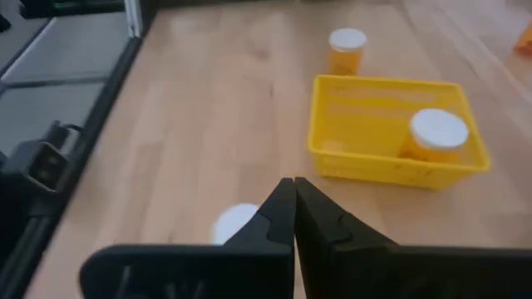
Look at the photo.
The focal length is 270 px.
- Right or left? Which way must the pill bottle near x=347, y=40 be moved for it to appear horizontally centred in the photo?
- left
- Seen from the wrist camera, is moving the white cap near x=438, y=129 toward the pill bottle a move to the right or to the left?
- left
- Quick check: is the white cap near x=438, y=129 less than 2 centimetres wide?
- no
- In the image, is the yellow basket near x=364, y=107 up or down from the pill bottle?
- down
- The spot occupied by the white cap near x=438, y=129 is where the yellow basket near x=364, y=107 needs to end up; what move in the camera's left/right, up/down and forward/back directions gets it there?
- 3.5 centimetres to the right / 3.2 centimetres down / 8.5 centimetres back
